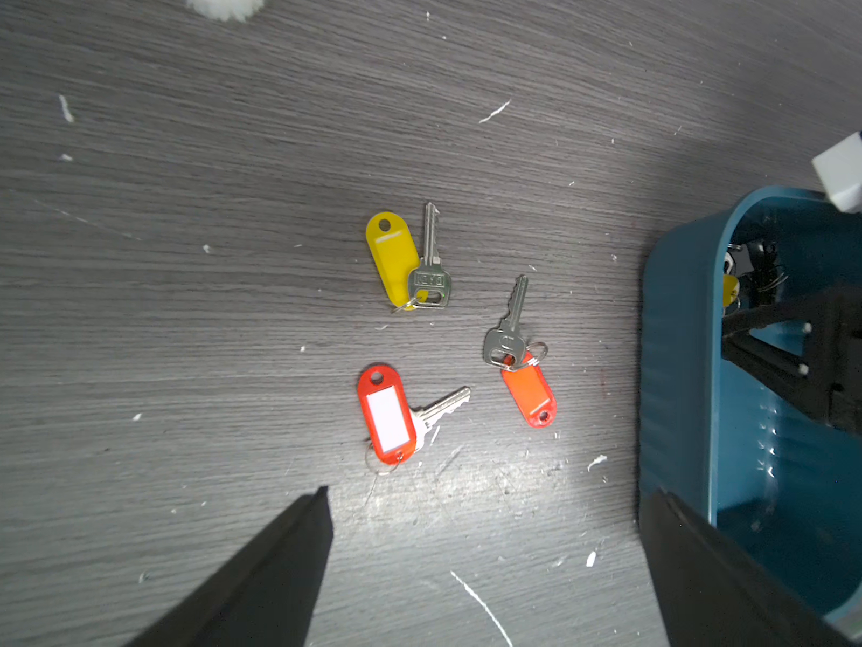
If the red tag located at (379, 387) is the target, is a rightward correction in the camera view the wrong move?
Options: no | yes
yes
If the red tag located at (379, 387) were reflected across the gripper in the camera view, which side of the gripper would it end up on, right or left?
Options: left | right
right
